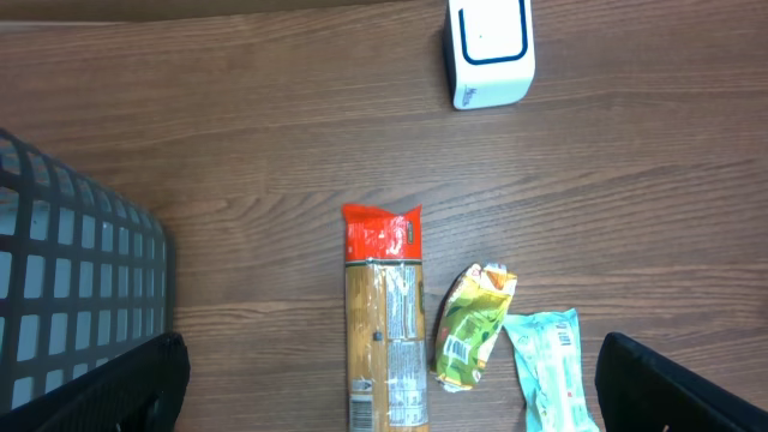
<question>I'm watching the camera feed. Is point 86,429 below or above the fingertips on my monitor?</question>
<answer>below</answer>
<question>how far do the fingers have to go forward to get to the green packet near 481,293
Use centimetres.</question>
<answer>25.9 cm</answer>
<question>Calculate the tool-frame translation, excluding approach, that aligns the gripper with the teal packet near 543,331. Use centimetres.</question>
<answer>16.9 cm to the right, 22.1 cm down</answer>
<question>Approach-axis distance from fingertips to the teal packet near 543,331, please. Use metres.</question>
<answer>0.249 m</answer>
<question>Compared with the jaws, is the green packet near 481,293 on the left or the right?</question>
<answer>right</answer>
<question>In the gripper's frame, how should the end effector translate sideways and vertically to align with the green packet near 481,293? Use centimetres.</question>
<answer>10.0 cm to the right, 17.8 cm down</answer>
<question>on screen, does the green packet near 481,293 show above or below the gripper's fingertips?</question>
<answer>above</answer>
